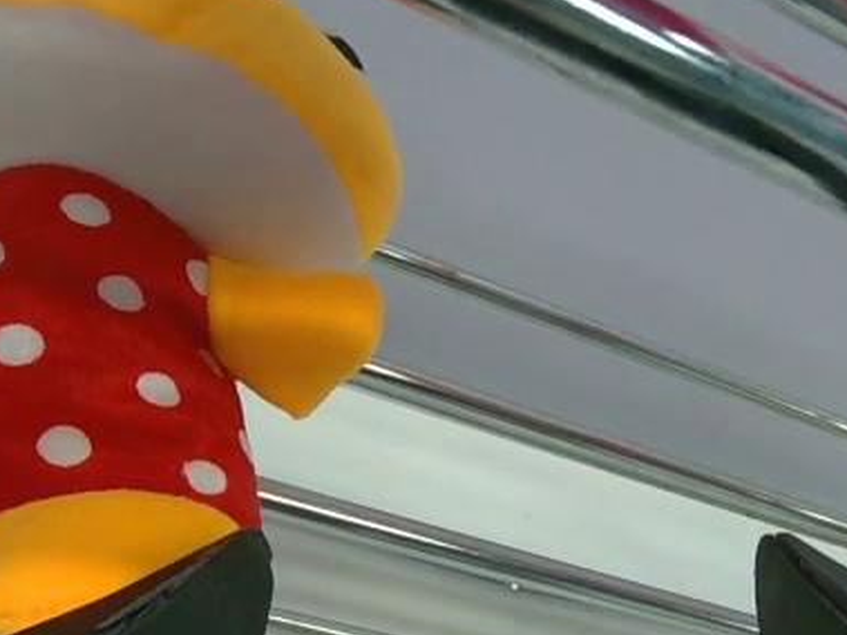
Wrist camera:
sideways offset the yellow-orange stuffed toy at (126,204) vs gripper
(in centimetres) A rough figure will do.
left by 8

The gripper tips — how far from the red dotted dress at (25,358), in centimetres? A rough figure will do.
9

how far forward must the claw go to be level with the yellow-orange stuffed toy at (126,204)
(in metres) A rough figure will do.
0.06

